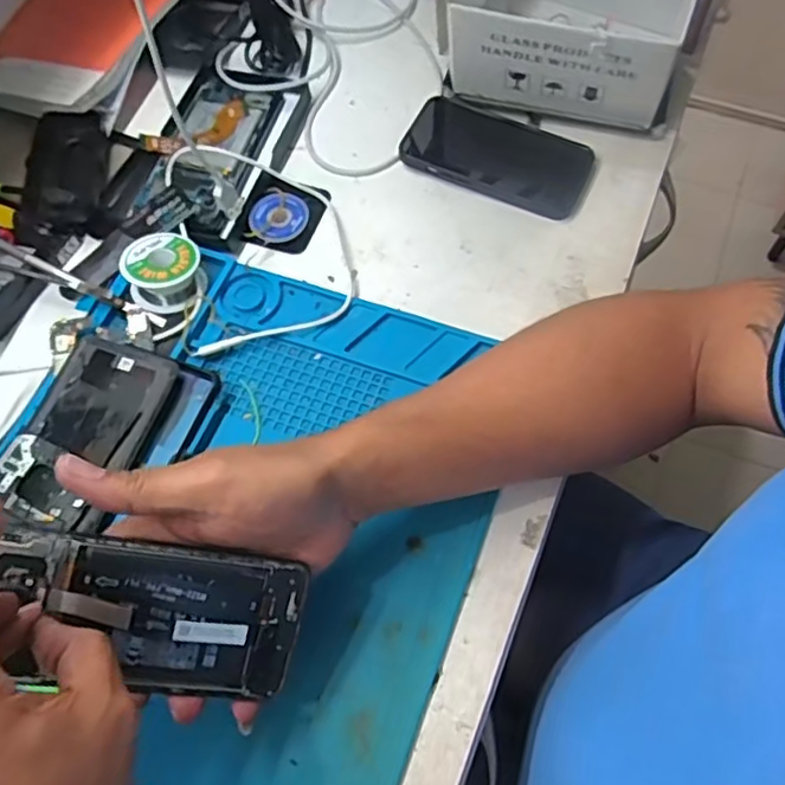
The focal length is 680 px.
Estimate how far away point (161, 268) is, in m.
0.482
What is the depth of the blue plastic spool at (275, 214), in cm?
53.5
